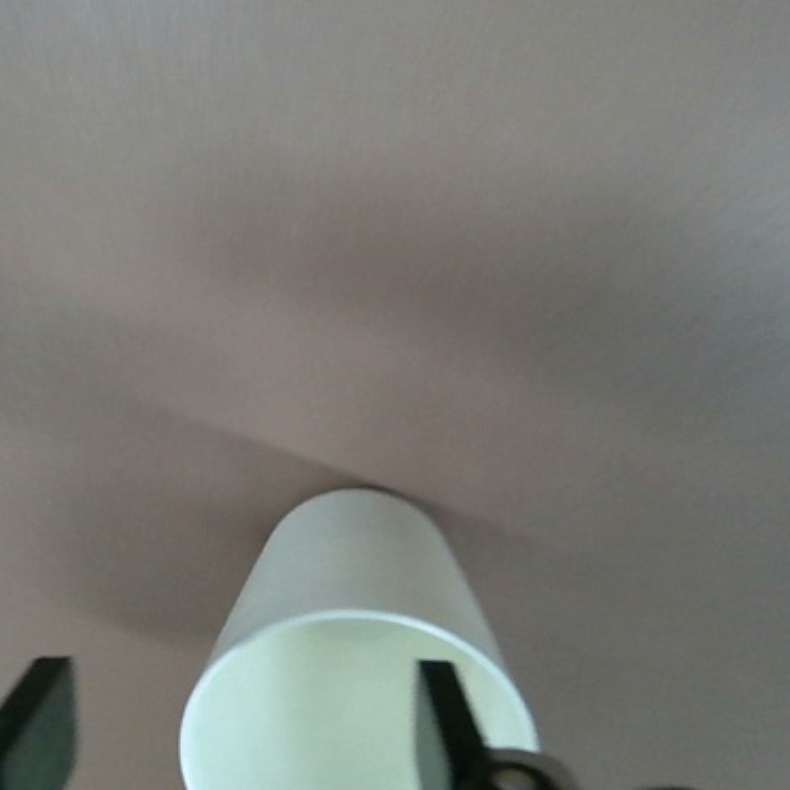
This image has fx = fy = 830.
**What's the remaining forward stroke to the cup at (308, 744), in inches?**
~2.0 in.

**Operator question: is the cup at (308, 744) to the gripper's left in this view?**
No.

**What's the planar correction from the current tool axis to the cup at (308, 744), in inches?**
Right 0.6 in; down 1.2 in.

